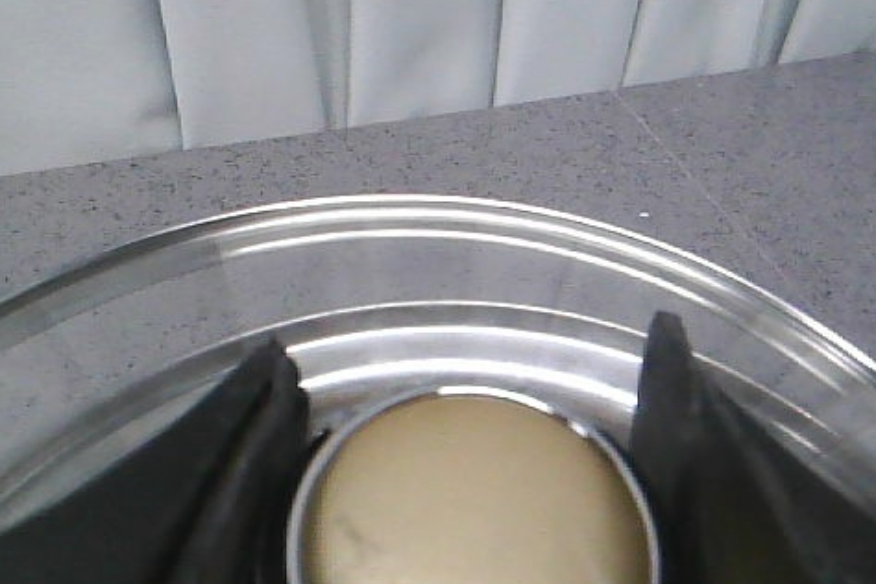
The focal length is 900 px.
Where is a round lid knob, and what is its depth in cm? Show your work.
Position in the image: (470, 527)
Opposite edges: (291, 545), (655, 545)
Apparent span = 655 - 291 = 364 px
Actual span ≈ 3.8 cm
Depth = focal length · actual span / apparent span = 900 · 3.8 / 364 = 9.4 cm
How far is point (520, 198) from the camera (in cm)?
50.1
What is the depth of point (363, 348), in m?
0.202
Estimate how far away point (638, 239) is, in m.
0.197
